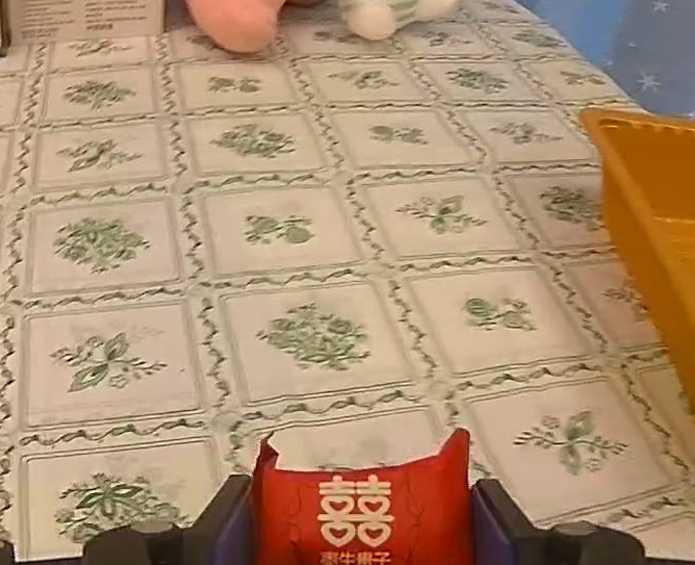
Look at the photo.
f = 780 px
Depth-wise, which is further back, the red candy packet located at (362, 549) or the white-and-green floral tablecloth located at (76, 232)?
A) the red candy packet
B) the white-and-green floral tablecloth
B
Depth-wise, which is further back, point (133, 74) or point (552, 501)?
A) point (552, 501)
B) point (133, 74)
B
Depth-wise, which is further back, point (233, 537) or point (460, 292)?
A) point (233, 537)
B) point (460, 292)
B
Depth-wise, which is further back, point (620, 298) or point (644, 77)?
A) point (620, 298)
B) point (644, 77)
B
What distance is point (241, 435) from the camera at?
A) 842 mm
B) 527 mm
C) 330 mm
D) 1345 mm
C
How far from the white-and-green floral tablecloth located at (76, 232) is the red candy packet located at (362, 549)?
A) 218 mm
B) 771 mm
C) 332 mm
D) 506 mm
C
